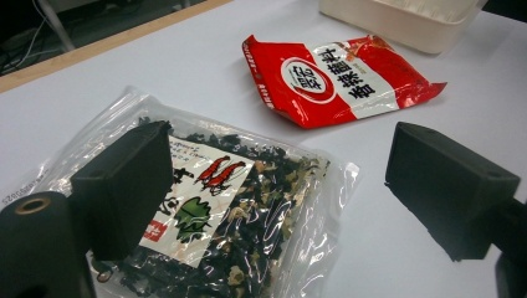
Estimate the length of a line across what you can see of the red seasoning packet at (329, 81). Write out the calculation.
Real span ≈ 20.8 cm
Endpoints: (255, 81), (429, 81)
Span in the image = 429 - 255 = 174 px
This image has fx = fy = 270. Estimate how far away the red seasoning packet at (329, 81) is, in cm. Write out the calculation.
Depth = focal length × real span / span in the image = 270 × 20.8 / 174 = 32.3 cm
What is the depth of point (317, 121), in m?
0.29
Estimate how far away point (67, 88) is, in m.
0.33
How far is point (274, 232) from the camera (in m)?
0.20
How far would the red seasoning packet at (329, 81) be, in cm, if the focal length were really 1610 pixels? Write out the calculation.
Depth = focal length × real span / span in the image = 1610 × 20.8 / 174 = 192.5 cm
